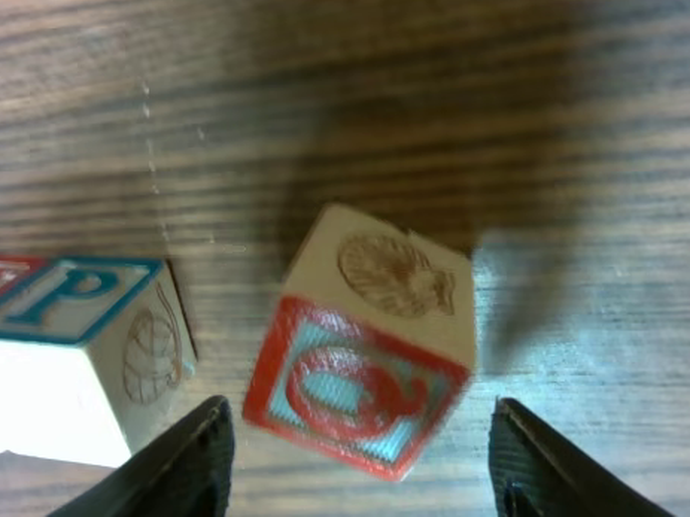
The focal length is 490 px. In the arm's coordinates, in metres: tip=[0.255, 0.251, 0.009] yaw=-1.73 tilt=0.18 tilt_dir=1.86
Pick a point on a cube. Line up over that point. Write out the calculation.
Cube: at (40, 353)
Spot straight below the gripper: (371, 364)
Gap right in the image ≈ -0.054 m
Gap up in the image ≈ 0.020 m
Image right, in the arm's axes = (cos(yaw), sin(yaw)) = (cos(-1.73), sin(-1.73)) = (-0.159, -0.987)
Image up, in the arm's axes = (-sin(yaw), cos(yaw)) = (0.987, -0.159)
Move = gap right · image right + gap up · image up = -0.054 · (-0.159, -0.987) + 0.020 · (0.987, -0.159) = (0.028, 0.050) m
Target = tip + move = (0.255, 0.251) + (0.028, 0.050) = (0.283, 0.301) m
Length of the move = √(0.028² + 0.050²) = 0.057 m
Lined up before moving (within 0.02 m)? 0.057 ≥ 0.02, so no
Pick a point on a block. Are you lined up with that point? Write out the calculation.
Block: at (365, 362)
Spot straight below the gripper: (371, 364)
Gap right in the image ≈ 0.003 m
Gap up in the image ≈ 0.026 m
Image right, in the arm's axes = (cos(yaw), sin(yaw)) = (cos(-1.73), sin(-1.73)) = (-0.159, -0.987)
Image up, in the arm's axes = (-sin(yaw), cos(yaw)) = (0.987, -0.159)
Move = gap right · image right + gap up · image up = 0.003 · (-0.159, -0.987) + 0.026 · (0.987, -0.159) = (0.025, -0.007) m
Target = tip + move = (0.255, 0.251) + (0.025, -0.007) = (0.280, 0.244) m
Length of the move = √(0.025² + (-0.007)²) = 0.026 m
Lined up (within 0.02 m)? 0.026 ≥ 0.02, so no
